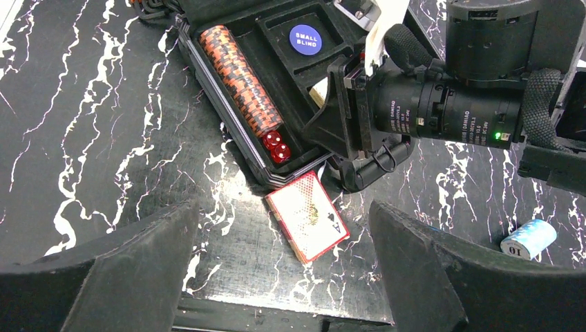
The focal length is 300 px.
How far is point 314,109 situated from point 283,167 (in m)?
0.091

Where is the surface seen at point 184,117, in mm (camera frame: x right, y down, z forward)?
(-123, -61, 354)

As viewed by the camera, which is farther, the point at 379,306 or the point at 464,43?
the point at 379,306

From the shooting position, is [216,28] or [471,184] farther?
[471,184]

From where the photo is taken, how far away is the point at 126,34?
35.5cm

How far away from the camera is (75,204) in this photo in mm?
303

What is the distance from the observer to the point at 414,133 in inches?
9.86

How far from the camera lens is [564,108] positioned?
19.5 centimetres

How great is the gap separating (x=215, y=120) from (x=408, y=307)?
1.021 ft

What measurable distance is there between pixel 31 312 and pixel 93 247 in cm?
2.8

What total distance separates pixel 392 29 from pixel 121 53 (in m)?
0.302

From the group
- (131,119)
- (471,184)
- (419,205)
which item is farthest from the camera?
(471,184)

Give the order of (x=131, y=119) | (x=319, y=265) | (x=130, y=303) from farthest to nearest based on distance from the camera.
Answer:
(x=319, y=265) → (x=131, y=119) → (x=130, y=303)

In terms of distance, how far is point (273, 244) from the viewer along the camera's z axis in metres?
0.353

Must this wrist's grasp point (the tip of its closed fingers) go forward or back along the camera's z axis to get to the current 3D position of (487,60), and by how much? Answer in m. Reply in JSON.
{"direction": "forward", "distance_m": 0.032}

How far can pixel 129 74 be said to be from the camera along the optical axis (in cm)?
34.6

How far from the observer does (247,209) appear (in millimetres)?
353

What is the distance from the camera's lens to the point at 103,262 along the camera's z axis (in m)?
0.073

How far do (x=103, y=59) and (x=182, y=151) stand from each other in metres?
0.139

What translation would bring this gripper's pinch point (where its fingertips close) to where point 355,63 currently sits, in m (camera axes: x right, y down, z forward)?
(0.060, -0.107, 0.105)

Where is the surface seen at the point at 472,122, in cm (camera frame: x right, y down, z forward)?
(13.5, -3.4, 21.6)

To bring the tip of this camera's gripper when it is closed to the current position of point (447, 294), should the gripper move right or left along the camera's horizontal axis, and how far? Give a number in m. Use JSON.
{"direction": "right", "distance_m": 0.044}

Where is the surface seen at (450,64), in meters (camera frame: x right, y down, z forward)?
(0.111, -0.071, 0.202)

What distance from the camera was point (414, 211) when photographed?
41.9cm

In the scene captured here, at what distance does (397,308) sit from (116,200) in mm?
302

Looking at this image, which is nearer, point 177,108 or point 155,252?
point 155,252

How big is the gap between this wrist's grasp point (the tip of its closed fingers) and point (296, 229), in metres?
0.202
